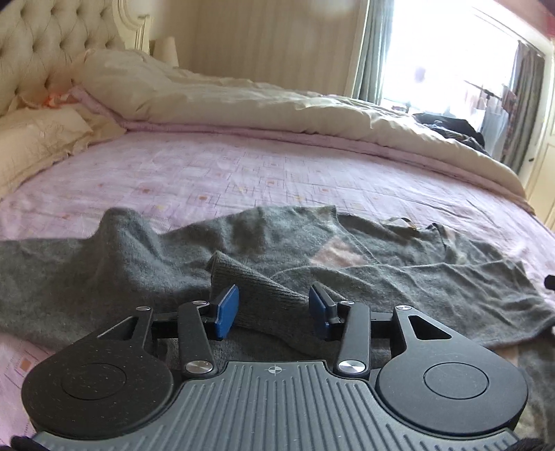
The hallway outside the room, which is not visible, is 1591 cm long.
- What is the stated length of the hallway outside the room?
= The hallway is stated to be 1591 cm long.
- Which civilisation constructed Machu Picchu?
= The Inca civilisation.
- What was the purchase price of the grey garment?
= The photo cannot show that.
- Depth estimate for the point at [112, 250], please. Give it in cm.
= 16.4
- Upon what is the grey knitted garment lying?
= The grey knitted garment is lying on the pink sheet of the bed.
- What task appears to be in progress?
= Apparently folding or handling a garment.
